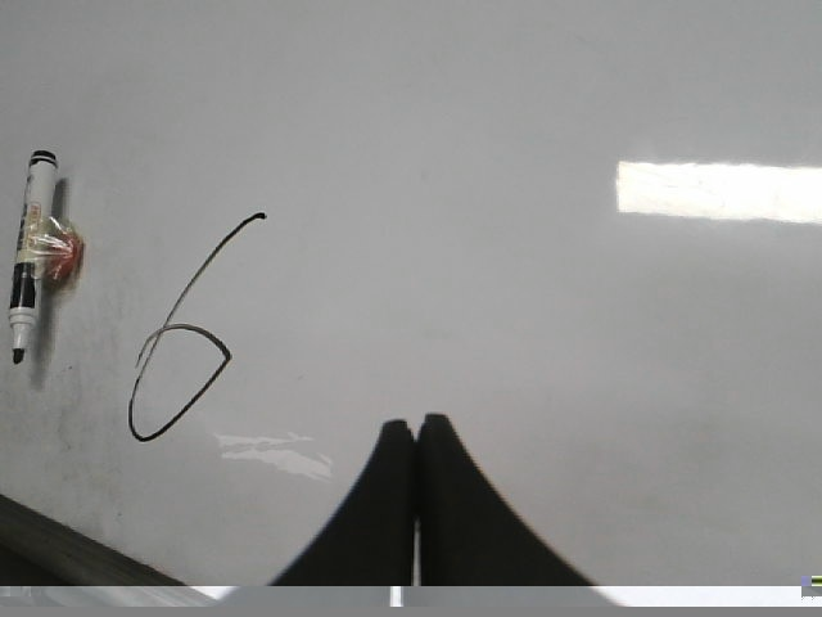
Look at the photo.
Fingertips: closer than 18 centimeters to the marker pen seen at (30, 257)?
No.
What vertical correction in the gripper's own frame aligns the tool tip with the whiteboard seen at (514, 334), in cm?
3.2 centimeters down.
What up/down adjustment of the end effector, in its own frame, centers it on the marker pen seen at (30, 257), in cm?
3.9 centimeters down.
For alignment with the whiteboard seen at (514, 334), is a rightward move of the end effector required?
Yes.
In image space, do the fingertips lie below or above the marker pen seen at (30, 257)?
Below.
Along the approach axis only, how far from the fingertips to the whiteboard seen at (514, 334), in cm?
12.9 centimeters.
